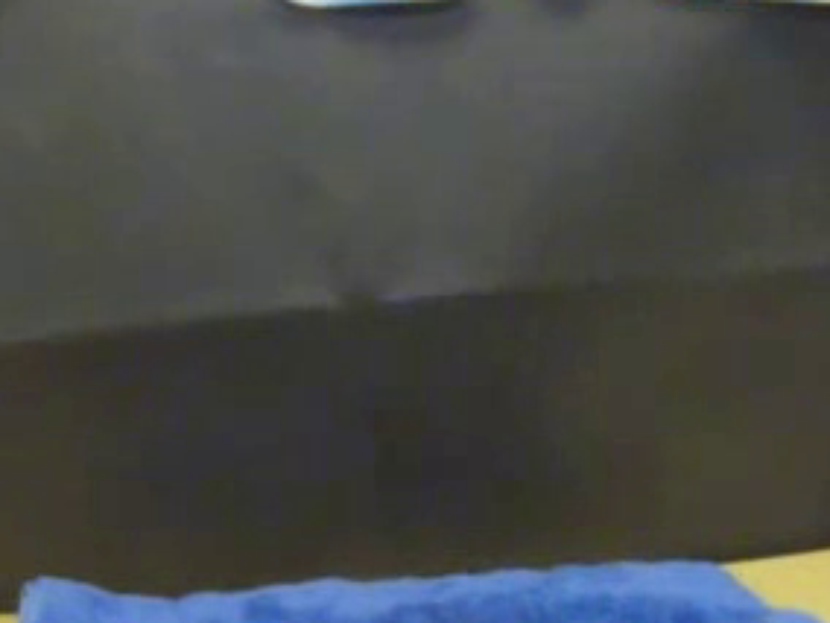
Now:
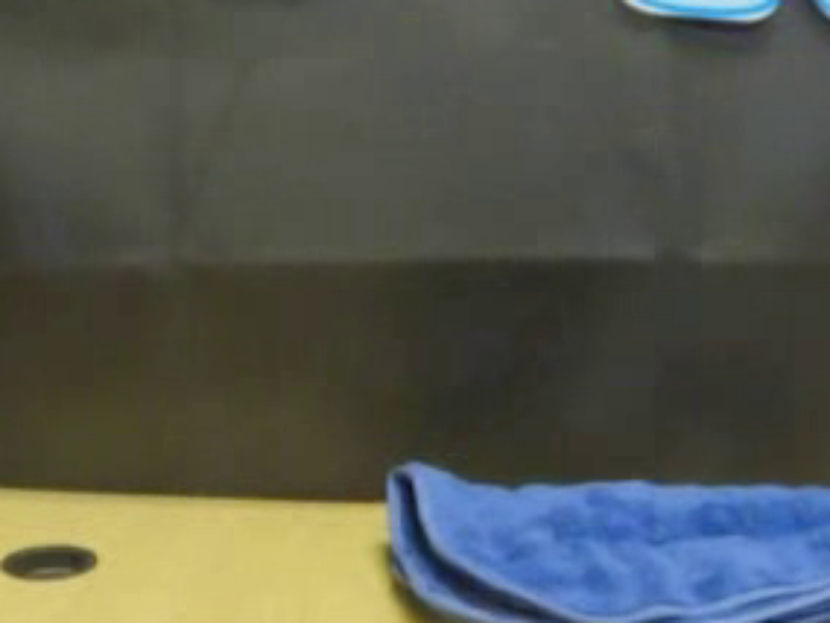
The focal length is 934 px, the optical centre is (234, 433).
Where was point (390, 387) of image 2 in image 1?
[65, 480]
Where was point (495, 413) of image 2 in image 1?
[180, 503]
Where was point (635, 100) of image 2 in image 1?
[308, 114]
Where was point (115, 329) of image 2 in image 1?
out of view
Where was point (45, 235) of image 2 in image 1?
out of view
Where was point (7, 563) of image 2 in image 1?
out of view
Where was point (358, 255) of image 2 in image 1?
out of view
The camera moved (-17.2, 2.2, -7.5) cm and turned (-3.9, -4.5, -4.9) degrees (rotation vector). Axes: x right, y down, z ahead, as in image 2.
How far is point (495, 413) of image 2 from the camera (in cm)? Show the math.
Match in image 1: (180, 503)
Lens distortion: too large to triangulate
Estimated depth ≈ 62.1 cm
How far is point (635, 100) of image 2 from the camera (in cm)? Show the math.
Match in image 1: (308, 114)
Lens distortion: too large to triangulate
Estimated depth ≈ 54.6 cm
